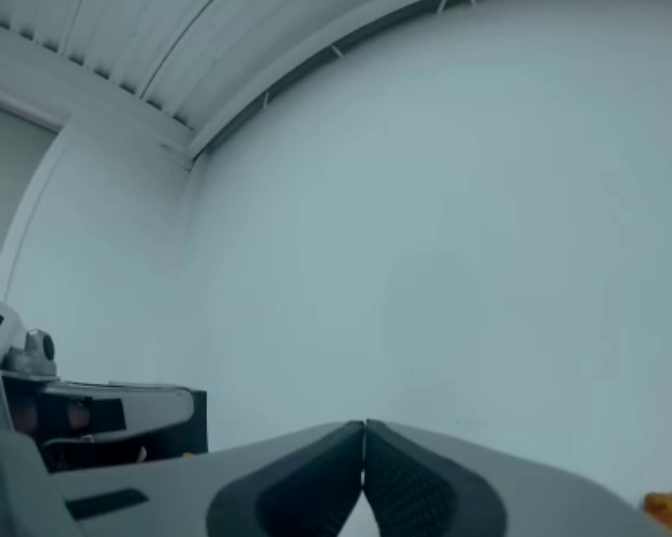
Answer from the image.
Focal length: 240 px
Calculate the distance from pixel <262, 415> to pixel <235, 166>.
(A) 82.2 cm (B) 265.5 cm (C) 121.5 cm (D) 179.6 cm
(C)
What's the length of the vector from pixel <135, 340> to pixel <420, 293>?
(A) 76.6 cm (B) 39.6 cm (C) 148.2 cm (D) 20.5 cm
(C)
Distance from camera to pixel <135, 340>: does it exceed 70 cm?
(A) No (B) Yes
(B)
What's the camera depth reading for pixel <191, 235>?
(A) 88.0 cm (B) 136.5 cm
(B)
